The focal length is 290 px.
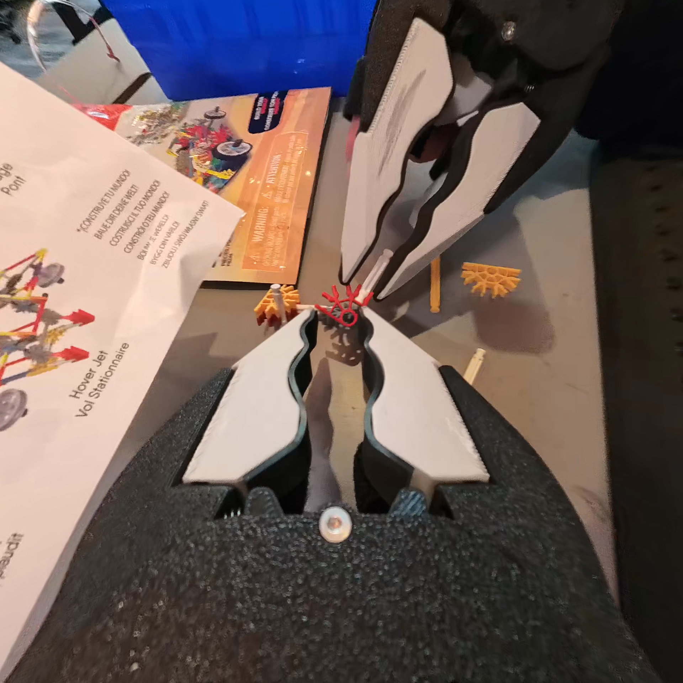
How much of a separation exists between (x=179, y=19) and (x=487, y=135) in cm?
33.4

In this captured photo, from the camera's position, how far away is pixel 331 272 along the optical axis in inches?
8.65

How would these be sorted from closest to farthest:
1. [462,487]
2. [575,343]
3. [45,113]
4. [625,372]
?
[462,487]
[45,113]
[625,372]
[575,343]

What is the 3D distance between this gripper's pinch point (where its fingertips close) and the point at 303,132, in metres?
0.21

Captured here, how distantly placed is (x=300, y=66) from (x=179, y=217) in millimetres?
308

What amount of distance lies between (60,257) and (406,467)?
107 mm

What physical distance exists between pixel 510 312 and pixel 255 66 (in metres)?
0.35

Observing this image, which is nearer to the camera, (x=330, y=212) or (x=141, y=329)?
(x=141, y=329)

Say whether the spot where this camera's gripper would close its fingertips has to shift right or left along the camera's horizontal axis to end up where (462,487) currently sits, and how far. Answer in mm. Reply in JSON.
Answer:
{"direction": "right", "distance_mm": 26}

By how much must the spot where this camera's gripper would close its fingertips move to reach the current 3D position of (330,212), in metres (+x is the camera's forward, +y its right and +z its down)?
(0.094, -0.010, -0.095)

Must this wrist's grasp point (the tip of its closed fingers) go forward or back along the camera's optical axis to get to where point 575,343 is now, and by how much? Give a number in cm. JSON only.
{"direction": "forward", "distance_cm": 3.0}

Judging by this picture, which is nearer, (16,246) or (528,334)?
(16,246)

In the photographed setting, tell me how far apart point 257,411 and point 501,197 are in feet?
0.46

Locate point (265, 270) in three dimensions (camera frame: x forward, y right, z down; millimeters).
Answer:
(216, -58, -53)

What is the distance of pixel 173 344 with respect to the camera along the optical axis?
8.06 inches

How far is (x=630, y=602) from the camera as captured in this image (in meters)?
0.13

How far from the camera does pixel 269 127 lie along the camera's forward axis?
28.2 cm

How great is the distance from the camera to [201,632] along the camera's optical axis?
0.04 meters

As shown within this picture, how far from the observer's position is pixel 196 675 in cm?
3.6

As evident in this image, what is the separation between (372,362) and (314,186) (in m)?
0.21

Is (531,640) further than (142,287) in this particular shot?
No

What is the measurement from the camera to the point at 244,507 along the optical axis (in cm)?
6.3

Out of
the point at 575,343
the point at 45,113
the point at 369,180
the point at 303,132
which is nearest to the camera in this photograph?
the point at 45,113

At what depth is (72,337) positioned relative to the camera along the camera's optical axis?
7.8 centimetres

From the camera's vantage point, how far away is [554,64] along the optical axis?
0.11m

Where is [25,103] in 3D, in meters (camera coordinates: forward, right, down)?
(0.081, -0.090, -0.068)

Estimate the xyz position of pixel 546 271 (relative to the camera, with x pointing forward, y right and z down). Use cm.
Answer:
(20.5, 14.6, -5.0)
